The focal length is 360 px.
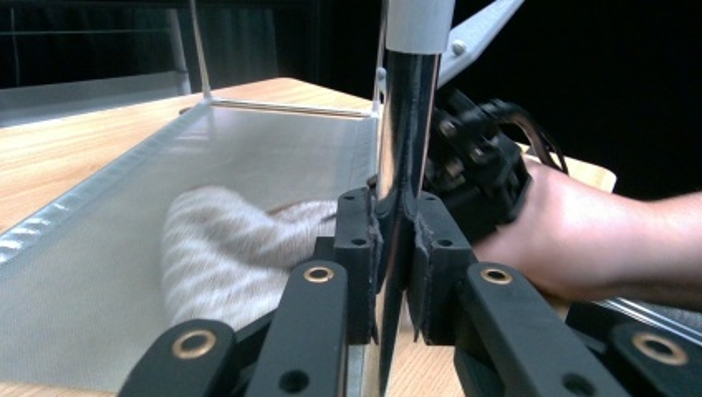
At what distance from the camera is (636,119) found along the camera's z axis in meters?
0.875

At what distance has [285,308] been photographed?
0.061 metres

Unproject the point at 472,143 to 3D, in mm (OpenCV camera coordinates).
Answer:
(58, -27, 171)

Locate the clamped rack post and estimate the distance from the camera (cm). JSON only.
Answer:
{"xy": [404, 166], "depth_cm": 8.5}

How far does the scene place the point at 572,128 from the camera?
3.180 ft

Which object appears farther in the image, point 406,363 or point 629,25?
point 629,25

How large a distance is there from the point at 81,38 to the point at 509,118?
77.78 inches

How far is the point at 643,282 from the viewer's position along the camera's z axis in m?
0.199

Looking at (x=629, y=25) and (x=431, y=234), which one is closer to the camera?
(x=431, y=234)

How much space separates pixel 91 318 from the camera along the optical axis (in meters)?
0.211

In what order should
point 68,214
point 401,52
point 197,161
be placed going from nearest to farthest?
point 401,52 < point 68,214 < point 197,161

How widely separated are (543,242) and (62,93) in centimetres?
188.2

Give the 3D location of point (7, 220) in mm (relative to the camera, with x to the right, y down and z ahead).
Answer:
(-273, 17, 283)

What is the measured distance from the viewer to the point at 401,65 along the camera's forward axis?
76 mm

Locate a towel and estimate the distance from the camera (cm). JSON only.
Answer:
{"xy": [224, 248], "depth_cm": 21.0}

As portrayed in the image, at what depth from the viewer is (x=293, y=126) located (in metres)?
0.504

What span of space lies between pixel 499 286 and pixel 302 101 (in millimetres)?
579

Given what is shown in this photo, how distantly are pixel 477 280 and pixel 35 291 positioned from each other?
27.5cm

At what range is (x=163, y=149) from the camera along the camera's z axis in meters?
0.411
